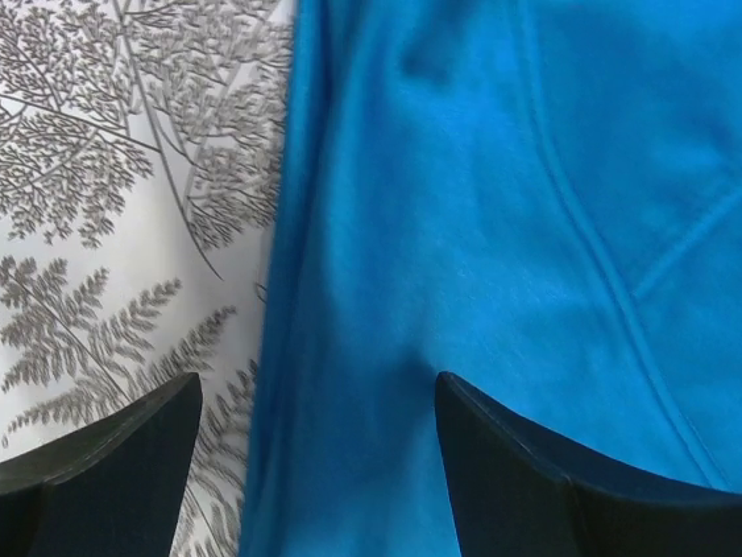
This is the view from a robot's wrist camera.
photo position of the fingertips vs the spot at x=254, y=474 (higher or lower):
higher
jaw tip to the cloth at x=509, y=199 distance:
7.9 cm
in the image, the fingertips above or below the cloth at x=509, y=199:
below
